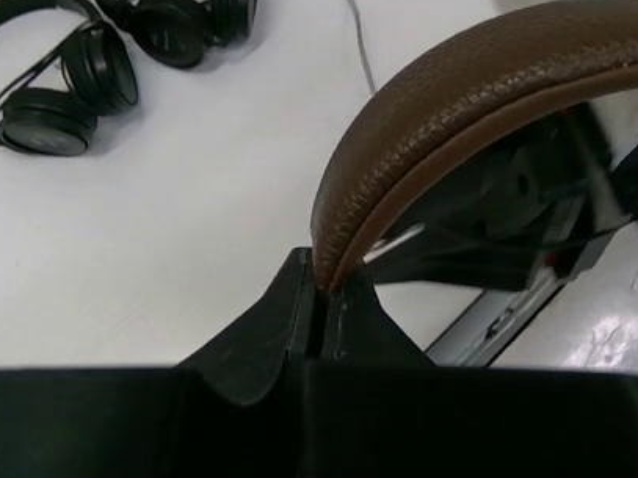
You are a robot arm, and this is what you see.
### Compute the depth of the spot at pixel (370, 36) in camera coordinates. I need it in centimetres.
That's 56.1 cm.

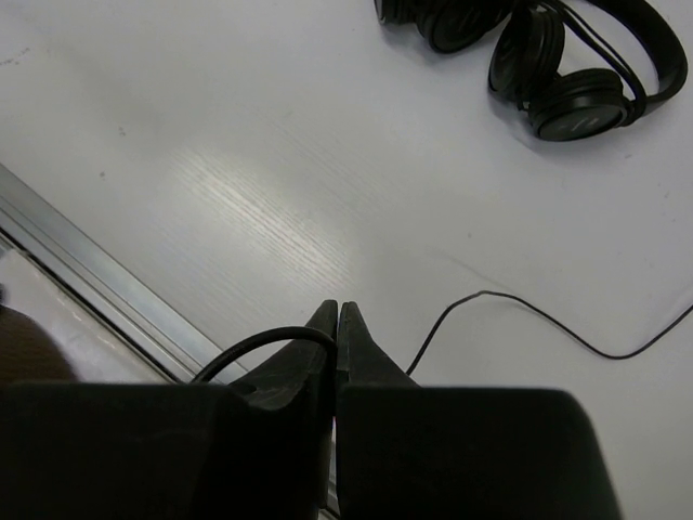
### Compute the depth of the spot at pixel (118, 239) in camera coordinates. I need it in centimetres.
That's 34.2 cm.

